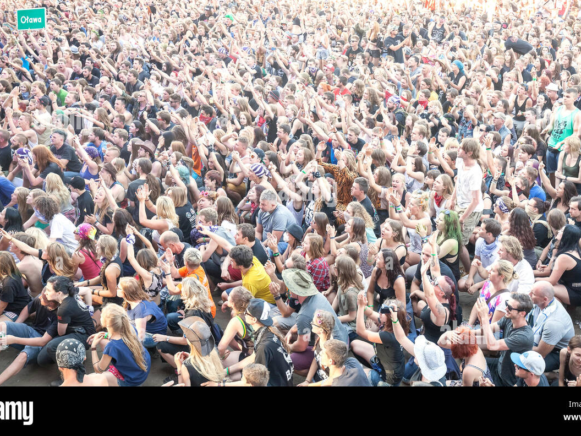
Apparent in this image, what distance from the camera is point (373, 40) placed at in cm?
1610

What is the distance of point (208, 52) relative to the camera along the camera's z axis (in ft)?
50.7

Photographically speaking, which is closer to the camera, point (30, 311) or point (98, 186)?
point (30, 311)

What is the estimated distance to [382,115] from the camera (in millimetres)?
10304

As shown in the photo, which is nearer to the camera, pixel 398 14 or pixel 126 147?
pixel 126 147

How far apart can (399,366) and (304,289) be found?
1049 millimetres

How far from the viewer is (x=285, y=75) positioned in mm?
14830

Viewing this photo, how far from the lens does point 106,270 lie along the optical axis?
245 inches

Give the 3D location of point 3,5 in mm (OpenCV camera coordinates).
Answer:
(-8987, -6635, 19262)

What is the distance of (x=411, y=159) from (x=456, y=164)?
0.66 m

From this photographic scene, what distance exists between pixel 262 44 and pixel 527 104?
280 inches

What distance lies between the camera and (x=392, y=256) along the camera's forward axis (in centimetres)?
562

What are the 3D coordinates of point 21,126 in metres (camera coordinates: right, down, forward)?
(-4.38, -1.49, 10.02)

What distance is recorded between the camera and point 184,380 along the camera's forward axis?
191 inches

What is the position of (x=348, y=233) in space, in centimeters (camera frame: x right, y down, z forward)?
(63, 16, 652)

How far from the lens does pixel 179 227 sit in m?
7.45

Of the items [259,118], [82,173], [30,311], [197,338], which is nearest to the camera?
[197,338]

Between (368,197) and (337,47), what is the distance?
10.6m

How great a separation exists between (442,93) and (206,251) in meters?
7.34

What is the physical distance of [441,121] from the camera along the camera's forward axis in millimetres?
10105

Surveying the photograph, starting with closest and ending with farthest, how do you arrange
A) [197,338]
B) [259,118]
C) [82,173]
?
[197,338]
[82,173]
[259,118]

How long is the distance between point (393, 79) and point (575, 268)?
781 cm
